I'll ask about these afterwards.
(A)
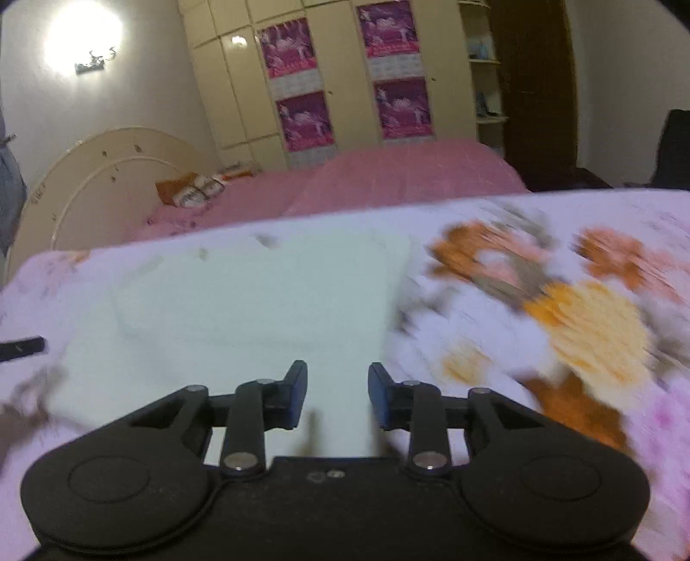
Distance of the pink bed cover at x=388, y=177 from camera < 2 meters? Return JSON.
{"answer": true}
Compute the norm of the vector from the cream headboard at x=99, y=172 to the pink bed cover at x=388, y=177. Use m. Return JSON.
{"answer_m": 1.47}
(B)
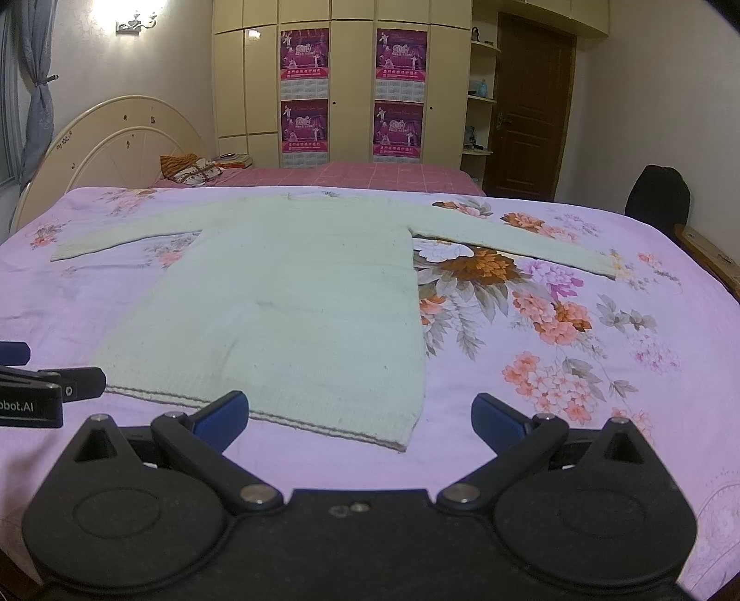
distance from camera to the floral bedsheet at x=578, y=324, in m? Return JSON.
{"answer_m": 0.40}
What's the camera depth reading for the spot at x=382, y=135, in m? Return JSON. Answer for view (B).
{"answer_m": 2.51}
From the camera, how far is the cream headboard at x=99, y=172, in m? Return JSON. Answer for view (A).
{"answer_m": 1.25}
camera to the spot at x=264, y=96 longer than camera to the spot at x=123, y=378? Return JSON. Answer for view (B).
{"answer": true}
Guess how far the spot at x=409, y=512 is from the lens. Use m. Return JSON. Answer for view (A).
{"answer_m": 0.05}
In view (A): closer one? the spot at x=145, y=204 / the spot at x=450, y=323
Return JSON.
{"answer": "spot at x=450, y=323"}
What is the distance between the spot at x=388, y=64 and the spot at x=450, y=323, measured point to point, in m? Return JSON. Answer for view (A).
{"answer_m": 2.34}
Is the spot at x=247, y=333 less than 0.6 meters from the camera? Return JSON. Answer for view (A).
{"answer": true}
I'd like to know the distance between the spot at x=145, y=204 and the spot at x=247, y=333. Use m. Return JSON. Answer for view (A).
{"answer_m": 1.81}
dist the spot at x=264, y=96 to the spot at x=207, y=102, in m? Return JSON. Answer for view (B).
{"answer_m": 0.49}
